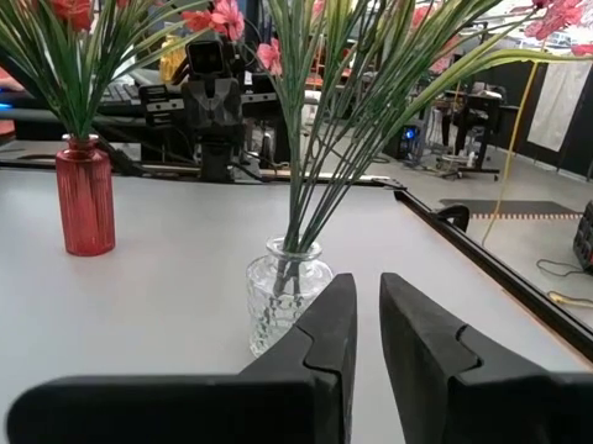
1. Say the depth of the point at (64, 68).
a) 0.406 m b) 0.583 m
a) 0.406 m
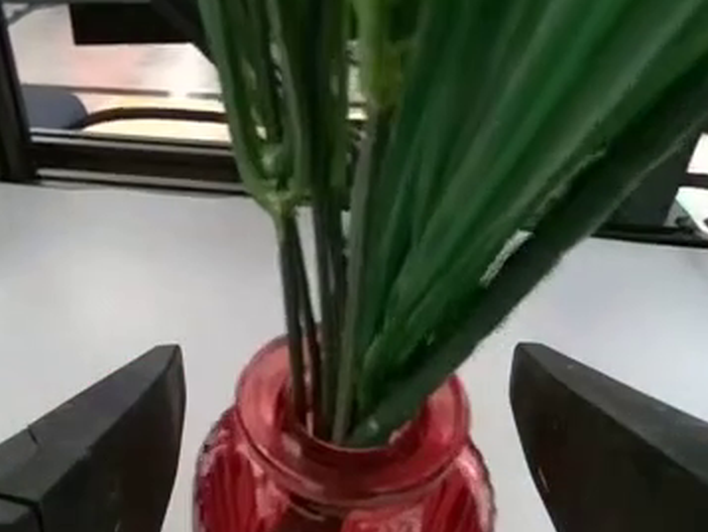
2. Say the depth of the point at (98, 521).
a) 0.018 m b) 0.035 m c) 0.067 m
c) 0.067 m
